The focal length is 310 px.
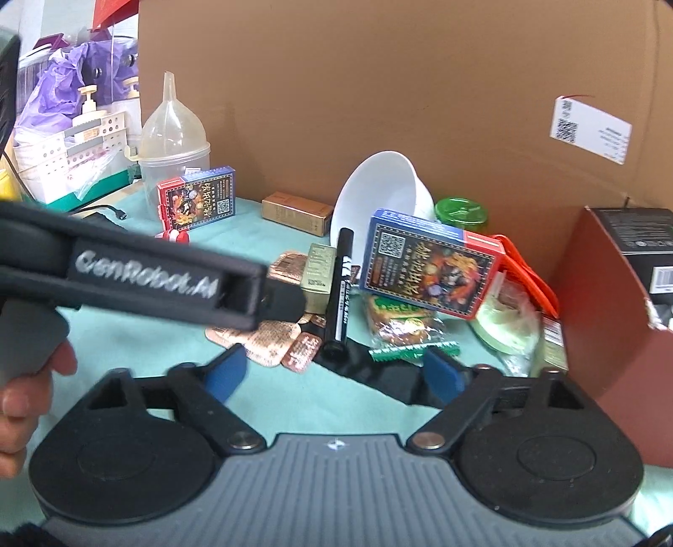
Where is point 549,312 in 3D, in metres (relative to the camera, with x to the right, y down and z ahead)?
(0.175, 0.029, 0.219)

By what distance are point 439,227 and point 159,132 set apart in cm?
29.1

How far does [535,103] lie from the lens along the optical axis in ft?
0.666

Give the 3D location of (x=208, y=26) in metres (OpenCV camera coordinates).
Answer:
(-0.164, -0.312, 0.269)

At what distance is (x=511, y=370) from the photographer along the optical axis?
0.199m

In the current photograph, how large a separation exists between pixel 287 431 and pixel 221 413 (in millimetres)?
105

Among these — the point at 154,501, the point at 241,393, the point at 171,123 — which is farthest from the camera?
the point at 171,123

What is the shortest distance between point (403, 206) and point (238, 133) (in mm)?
223

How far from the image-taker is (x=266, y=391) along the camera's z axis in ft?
0.579

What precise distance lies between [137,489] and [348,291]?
20.5 centimetres

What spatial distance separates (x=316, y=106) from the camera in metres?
0.290

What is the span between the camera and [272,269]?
27.4 centimetres

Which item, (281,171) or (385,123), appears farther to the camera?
(281,171)

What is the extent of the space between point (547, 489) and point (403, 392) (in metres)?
0.151

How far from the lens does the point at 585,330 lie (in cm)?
16.9

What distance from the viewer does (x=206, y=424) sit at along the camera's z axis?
60mm

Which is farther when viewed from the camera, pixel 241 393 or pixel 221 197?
pixel 221 197

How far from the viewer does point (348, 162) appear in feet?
1.022

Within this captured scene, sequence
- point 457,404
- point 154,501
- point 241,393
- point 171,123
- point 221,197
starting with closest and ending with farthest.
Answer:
1. point 154,501
2. point 457,404
3. point 241,393
4. point 171,123
5. point 221,197

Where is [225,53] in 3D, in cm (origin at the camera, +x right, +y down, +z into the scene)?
(-13.7, -26.7, 28.5)

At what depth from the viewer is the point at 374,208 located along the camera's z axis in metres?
0.303

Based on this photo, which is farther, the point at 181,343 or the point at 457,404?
the point at 181,343

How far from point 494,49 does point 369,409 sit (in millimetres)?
299
